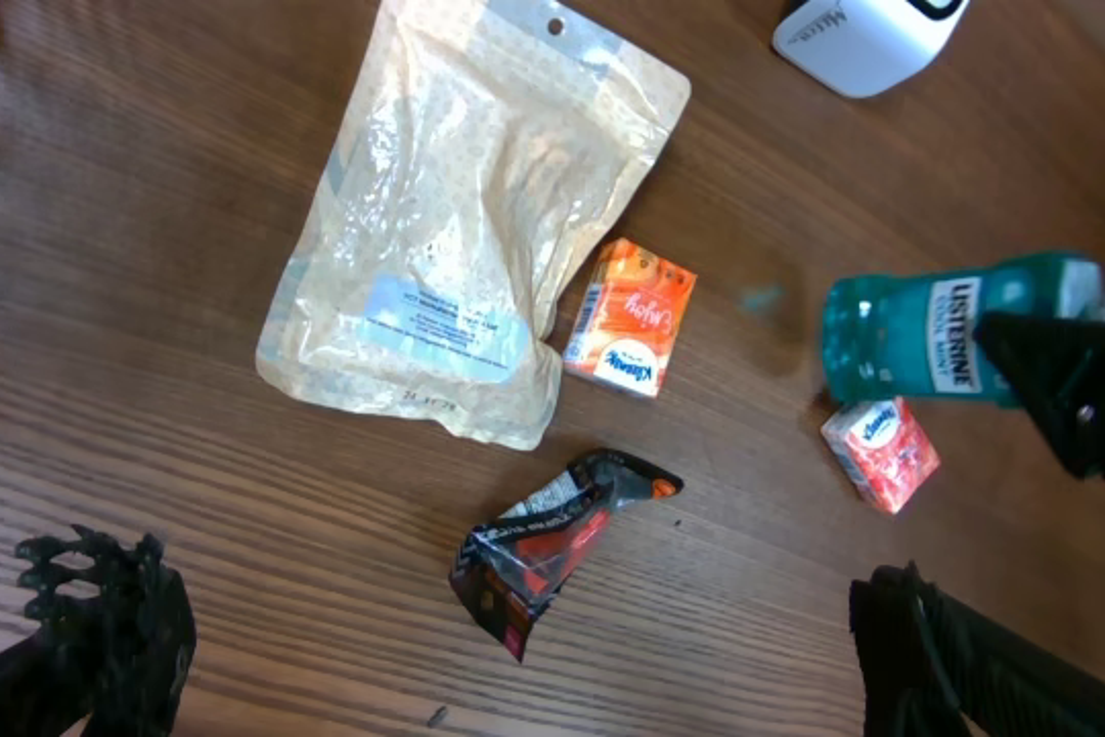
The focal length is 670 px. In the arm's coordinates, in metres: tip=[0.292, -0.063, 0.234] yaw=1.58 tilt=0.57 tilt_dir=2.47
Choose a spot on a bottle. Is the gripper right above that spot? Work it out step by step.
Bottle: at (903, 351)
Where the gripper would land: (337, 423)
Gap right in the image ≈ 0.279 m
Gap up in the image ≈ 0.039 m
Image right, in the arm's axes = (cos(yaw), sin(yaw)) = (cos(1.58), sin(1.58)) = (-0.009, 1.000)
Image up, in the arm's axes = (-sin(yaw), cos(yaw)) = (-1.000, -0.009)
Move = gap right · image right + gap up · image up = 0.279 · (-0.009, 1.000) + 0.039 · (-1.000, -0.009) = (-0.042, 0.279) m
Goal = tip + move = (0.292, -0.063) + (-0.042, 0.279) = (0.250, 0.216) m
Distance to move = √((-0.042)² + 0.279²) = 0.282 m
Lined up (within 0.02 m)? 0.282 ≥ 0.02, so no
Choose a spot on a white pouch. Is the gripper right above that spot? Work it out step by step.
White pouch: at (512, 111)
Where the gripper would land: (337, 423)
Gap right in the image ≈ 0.076 m
Gap up in the image ≈ 0.152 m
Image right, in the arm's axes = (cos(yaw), sin(yaw)) = (cos(1.58), sin(1.58)) = (-0.009, 1.000)
Image up, in the arm's axes = (-sin(yaw), cos(yaw)) = (-1.000, -0.009)
Move = gap right · image right + gap up · image up = 0.076 · (-0.009, 1.000) + 0.152 · (-1.000, -0.009) = (-0.153, 0.075) m
Goal = tip + move = (0.292, -0.063) + (-0.153, 0.075) = (0.139, 0.012) m
Distance to move = √((-0.153)² + 0.075²) = 0.170 m
Lined up (within 0.02 m)? 0.170 ≥ 0.02, so no
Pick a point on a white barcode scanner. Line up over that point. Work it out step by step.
White barcode scanner: at (862, 41)
Where the gripper would land: (337, 423)
Gap right in the image ≈ 0.290 m
Gap up in the image ≈ 0.221 m
Image right, in the arm's axes = (cos(yaw), sin(yaw)) = (cos(1.58), sin(1.58)) = (-0.009, 1.000)
Image up, in the arm's axes = (-sin(yaw), cos(yaw)) = (-1.000, -0.009)
Move = gap right · image right + gap up · image up = 0.290 · (-0.009, 1.000) + 0.221 · (-1.000, -0.009) = (-0.224, 0.288) m
Goal = tip + move = (0.292, -0.063) + (-0.224, 0.288) = (0.068, 0.225) m
Distance to move = √((-0.224)² + 0.288²) = 0.365 m
Lined up already (within 0.02 m)? 0.365 ≥ 0.02, so no
